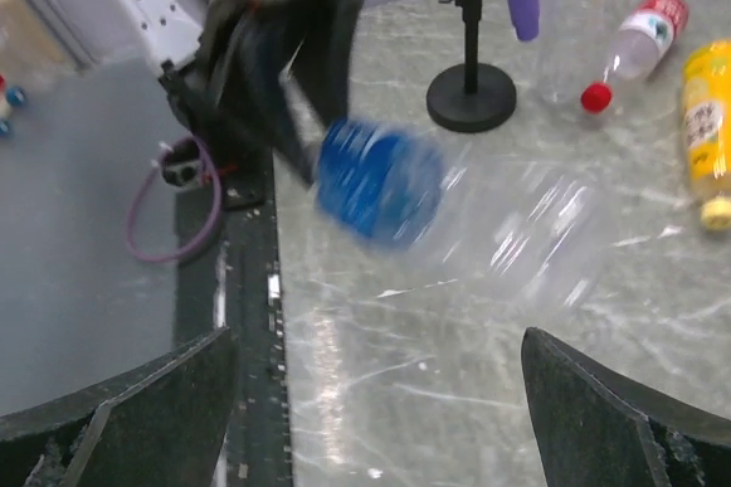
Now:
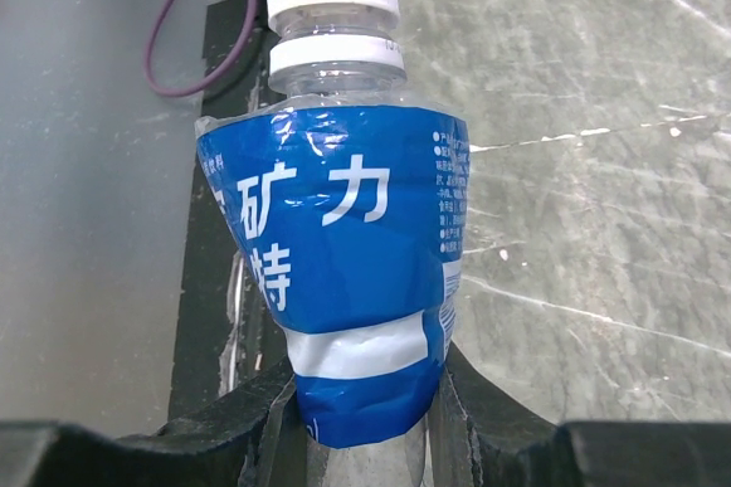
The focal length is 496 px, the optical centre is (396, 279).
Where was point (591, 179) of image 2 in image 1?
[474, 308]
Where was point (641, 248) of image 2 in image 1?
[511, 352]
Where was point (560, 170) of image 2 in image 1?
[453, 303]
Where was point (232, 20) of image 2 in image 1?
[197, 205]
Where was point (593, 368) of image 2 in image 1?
[492, 439]
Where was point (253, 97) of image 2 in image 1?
[219, 262]
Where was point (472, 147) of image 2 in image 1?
[391, 290]
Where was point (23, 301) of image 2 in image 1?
hidden
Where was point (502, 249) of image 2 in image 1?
[421, 362]
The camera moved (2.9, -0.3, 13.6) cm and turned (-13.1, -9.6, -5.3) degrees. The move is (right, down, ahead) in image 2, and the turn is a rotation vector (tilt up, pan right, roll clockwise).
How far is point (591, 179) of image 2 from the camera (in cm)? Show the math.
In image 1: (474, 308)
Lens distortion: small
Without the rotation = (474, 308) rotated by (13.1, 9.6, 5.3) degrees = (566, 204)
Parallax in x = 566 − 591 = -25 px
Pixels from centre = 566 − 396 = 170 px
Depth = (focal length × move right − pixels from centre × move ahead) ÷ parallax = (496 × 2.9 − 170 × 13.6) ÷ (-25) = (1438.4 − 2312) ÷ (-25) = -873.6 ÷ (-25) = 34.9 cm
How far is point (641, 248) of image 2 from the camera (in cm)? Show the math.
In image 1: (511, 352)
Lens distortion: small
Without the rotation = (511, 352) rotated by (13.1, 9.6, 5.3) degrees = (599, 253)
Parallax in x = 599 − 641 = -42 px
Pixels from centre = 599 − 396 = 203 px
Depth = (focal length × move right − pixels from centre × move ahead) ÷ parallax = (496 × 2.9 − 203 × 13.6) ÷ (-42) = (1438.4 − 2760.8) ÷ (-42) = -1322.4 ÷ (-42) = 31.5 cm
